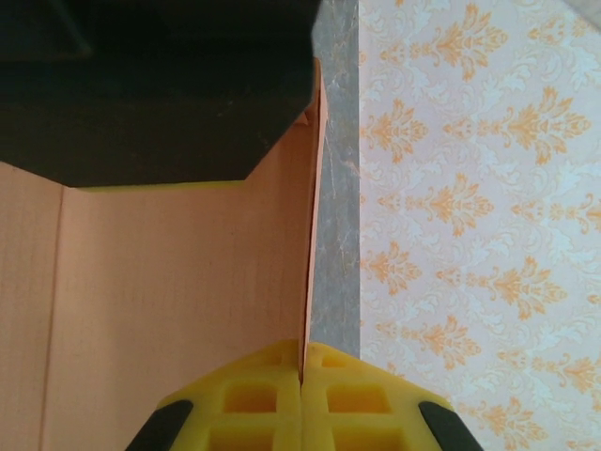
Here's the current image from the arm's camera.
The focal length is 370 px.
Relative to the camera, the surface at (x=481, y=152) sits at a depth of 0.326 metres.
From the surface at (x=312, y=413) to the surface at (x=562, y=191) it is 0.325 metres.
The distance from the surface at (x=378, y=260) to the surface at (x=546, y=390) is 0.194 metres.
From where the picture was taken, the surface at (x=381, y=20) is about 0.345 metres away.
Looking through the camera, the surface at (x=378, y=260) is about 0.398 metres away.
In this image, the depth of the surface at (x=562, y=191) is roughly 0.301 metres.
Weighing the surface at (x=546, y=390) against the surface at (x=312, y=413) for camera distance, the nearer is the surface at (x=312, y=413).
